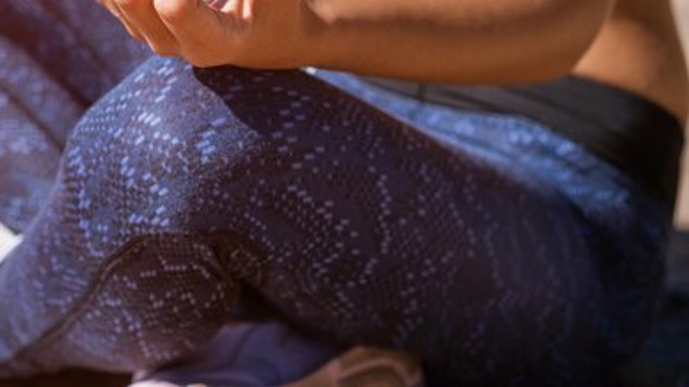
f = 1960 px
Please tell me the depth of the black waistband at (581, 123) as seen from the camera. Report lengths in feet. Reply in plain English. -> The camera is separated from the black waistband at (581, 123) by 4.5 feet.
